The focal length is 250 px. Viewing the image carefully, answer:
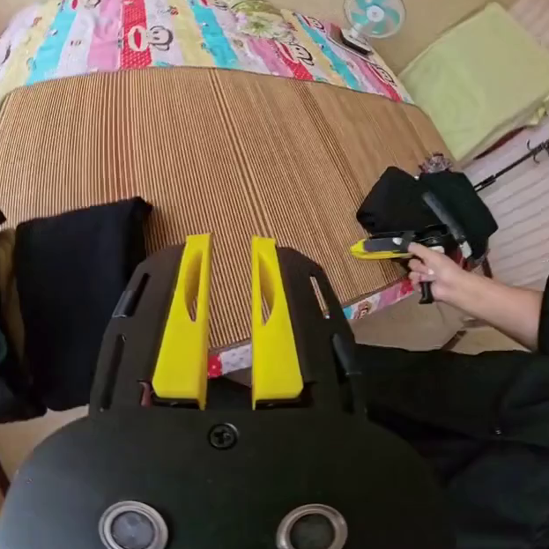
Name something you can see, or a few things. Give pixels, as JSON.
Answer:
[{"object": "black thermal shirt", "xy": [424, 209]}, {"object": "ribbed bamboo mat", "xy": [221, 166]}]

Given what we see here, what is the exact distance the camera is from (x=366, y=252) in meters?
0.67

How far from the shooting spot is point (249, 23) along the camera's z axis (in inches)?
30.52

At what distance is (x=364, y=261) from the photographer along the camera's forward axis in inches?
28.07

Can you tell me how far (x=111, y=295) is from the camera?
1.173 feet
